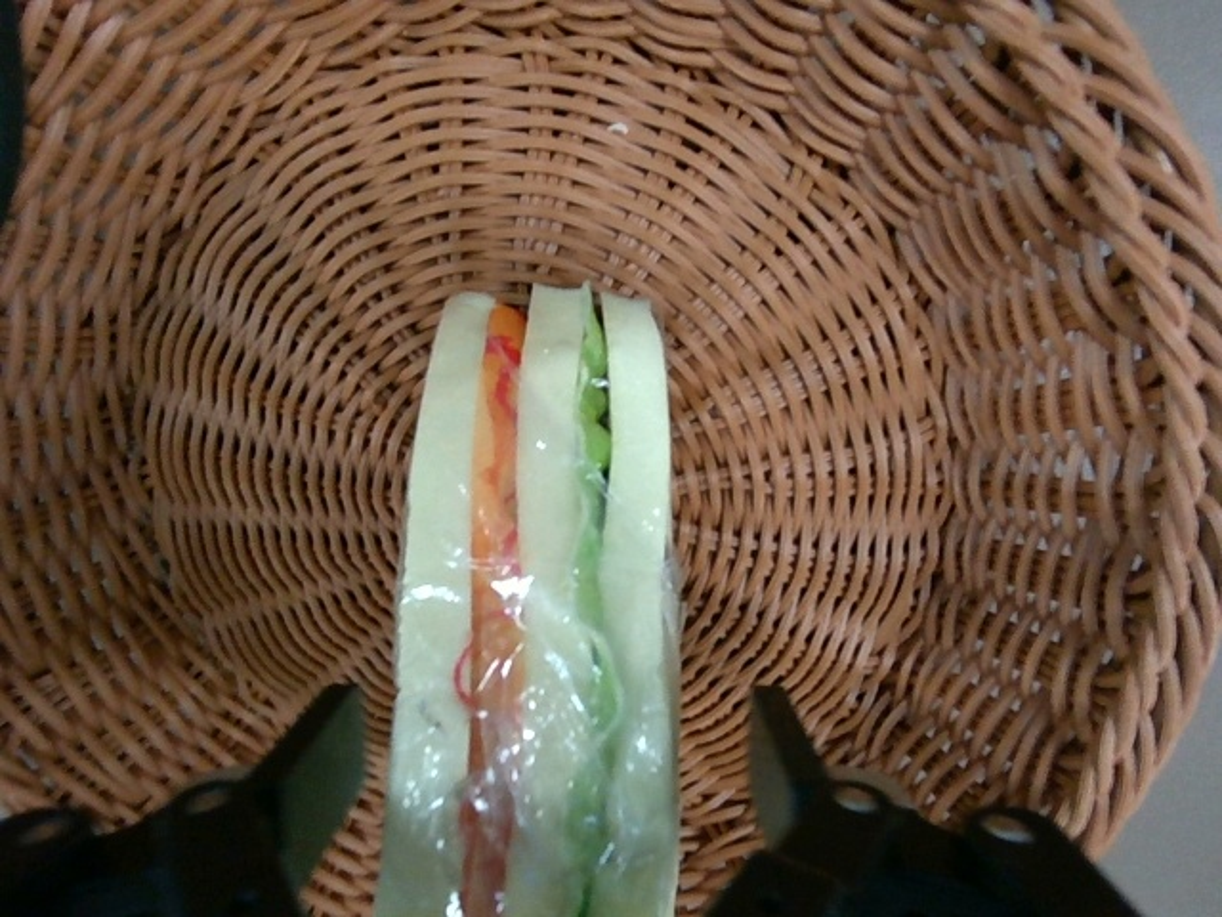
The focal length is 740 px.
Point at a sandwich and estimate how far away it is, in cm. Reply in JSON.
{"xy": [535, 669], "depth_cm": 12.2}
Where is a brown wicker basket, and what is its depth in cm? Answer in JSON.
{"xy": [841, 383], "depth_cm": 17.7}
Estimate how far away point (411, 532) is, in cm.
13.0
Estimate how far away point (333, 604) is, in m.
0.209
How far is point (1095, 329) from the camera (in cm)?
13.9
